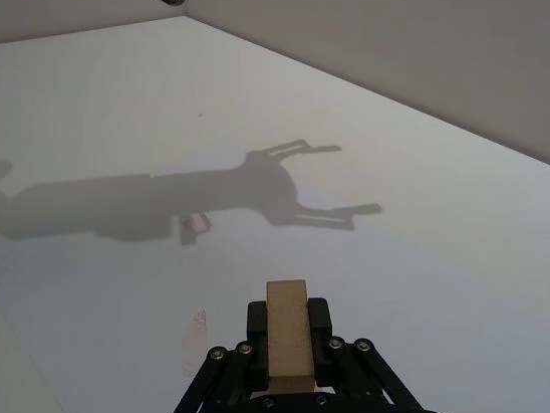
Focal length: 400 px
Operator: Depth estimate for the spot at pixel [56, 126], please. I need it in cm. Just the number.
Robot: 37.0
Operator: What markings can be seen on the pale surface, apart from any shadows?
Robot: It has a few faint reddish marks and a tiny dark speck.
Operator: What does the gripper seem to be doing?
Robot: Holding a wooden block
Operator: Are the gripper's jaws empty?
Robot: No, they're not empty.
